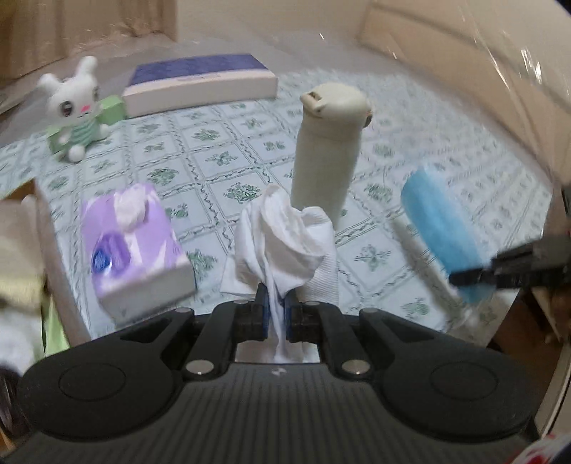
1. Does the photo show a purple tissue box?
yes
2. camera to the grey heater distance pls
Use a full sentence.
I can't tell, because I don't see any grey heater.
